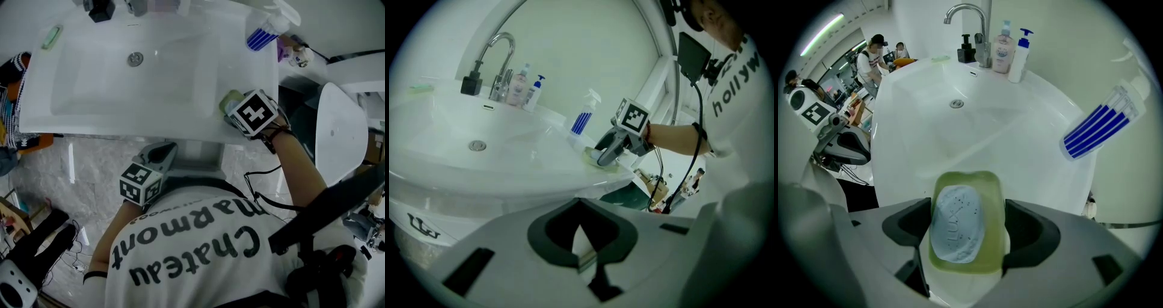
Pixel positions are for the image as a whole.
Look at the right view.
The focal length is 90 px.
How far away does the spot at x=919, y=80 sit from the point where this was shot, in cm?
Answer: 39cm
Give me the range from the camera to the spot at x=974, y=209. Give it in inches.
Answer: 3in
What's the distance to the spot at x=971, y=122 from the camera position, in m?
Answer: 0.34m
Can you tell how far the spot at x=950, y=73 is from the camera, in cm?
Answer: 39cm
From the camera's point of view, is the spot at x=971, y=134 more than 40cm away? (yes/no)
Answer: no
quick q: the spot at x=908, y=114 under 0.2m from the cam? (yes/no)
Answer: no
